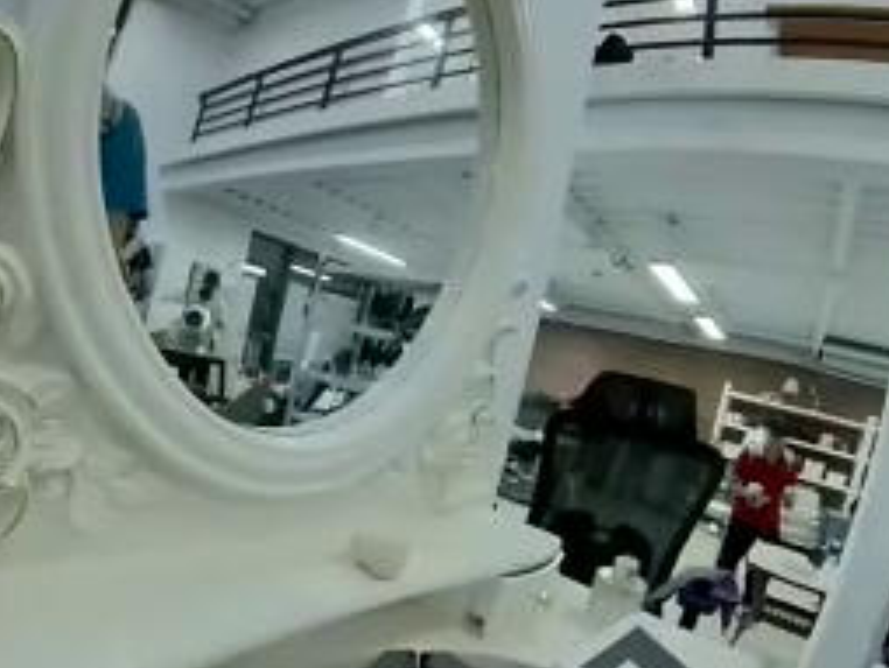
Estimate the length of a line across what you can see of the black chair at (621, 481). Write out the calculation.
Real size: about 48.1 cm
Edges: (540, 465), (712, 499)
Apparent size = sqrt((712 - 540)^2 + (499 - 465)^2) = 175 px
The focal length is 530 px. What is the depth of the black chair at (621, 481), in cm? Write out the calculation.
Distance = focal length * real size / apparent size = 530 * 48.1 / 175 = 145.7 cm
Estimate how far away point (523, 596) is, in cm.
56.8
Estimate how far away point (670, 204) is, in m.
3.429
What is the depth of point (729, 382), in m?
5.029
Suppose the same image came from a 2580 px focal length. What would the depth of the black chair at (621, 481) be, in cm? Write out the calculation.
Distance = focal length * real size / apparent size = 2580 * 48.1 / 175 = 709.1 cm
